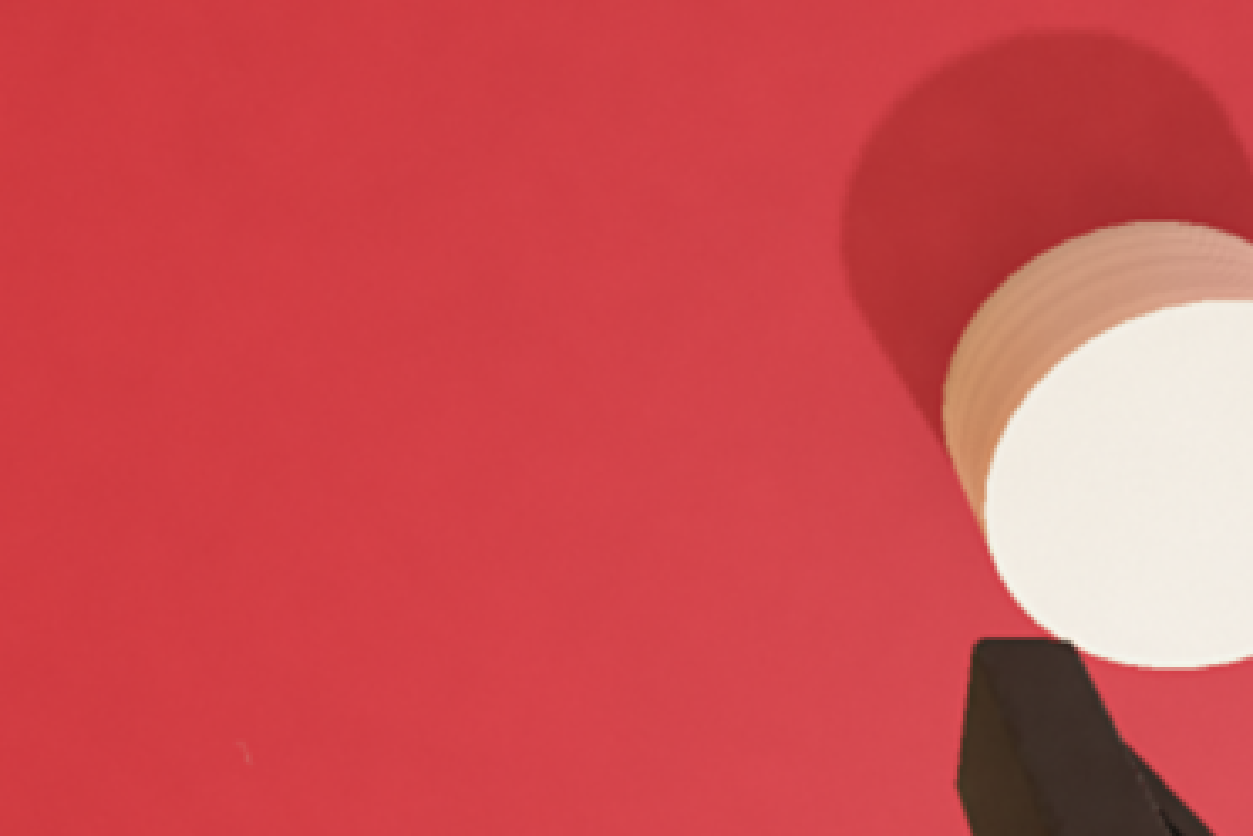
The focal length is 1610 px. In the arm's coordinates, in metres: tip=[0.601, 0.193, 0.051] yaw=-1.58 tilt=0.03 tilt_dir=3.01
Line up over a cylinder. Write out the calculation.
Cylinder: pixel (1177, 446)
Going straight down, the gripper lands at: (471, 288)
Gap right in the picture: about 0.078 m
Gap up in the picture: about -0.006 m
Picture right, in the arm's axes = (cos(yaw), sin(yaw)) = (cos(-1.58), sin(-1.58)) = (-0.009, -1.000)
Picture up, in the arm's axes = (-sin(yaw), cos(yaw)) = (1.000, -0.009)
Move = gap right * picture right + gap up * picture up = 0.078 * (-0.009, -1.000) + (-0.006) * (1.000, -0.009) = (-0.007, -0.078) m
Target = tip + move = (0.601, 0.193) + (-0.007, -0.078) = (0.594, 0.115) m
Distance to move = sqrt((-0.007)^2 + (-0.078)^2) = 0.078 m
Lined up before the move (within 0.02 m)? 0.078 >= 0.02, so no
